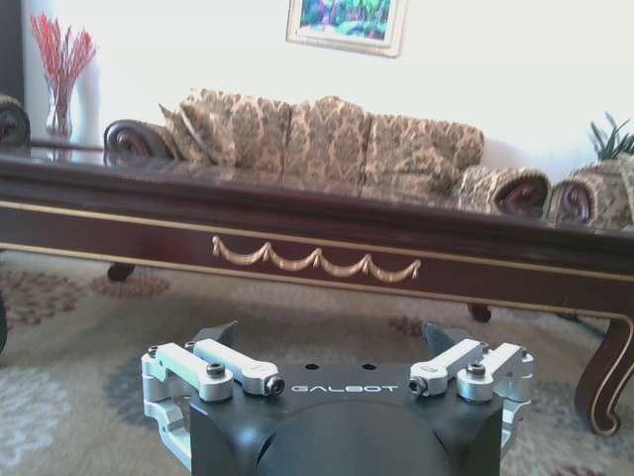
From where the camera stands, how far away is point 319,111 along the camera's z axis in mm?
2495

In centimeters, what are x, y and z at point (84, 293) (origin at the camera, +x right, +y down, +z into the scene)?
(-82.9, 19.1, 140.3)

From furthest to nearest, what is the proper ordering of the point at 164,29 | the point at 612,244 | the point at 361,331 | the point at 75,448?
the point at 164,29 > the point at 361,331 > the point at 612,244 > the point at 75,448

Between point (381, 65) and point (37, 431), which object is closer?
point (37, 431)

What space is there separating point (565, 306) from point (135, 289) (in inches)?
55.40

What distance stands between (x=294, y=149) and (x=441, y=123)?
3.166 ft

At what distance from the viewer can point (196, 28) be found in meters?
2.62

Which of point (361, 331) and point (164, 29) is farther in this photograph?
point (164, 29)

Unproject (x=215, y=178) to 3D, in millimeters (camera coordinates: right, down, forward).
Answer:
(-203, -131, 813)

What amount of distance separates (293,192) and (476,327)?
3.683 feet

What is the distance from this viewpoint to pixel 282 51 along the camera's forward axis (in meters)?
2.66

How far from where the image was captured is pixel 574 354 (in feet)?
4.60

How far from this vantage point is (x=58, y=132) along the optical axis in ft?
8.42

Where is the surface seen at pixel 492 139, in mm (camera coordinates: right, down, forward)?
(1292, -725, 2761)

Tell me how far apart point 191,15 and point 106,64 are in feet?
2.24

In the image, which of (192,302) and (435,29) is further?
(435,29)

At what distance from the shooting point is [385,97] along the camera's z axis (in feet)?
8.92

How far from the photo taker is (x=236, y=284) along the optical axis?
1.70 m

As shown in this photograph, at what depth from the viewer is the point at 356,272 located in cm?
84.8

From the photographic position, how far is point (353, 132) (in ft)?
8.20

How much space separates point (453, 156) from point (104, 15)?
2511 mm

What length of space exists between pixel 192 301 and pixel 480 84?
2.44m

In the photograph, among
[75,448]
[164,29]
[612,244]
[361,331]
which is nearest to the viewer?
[75,448]
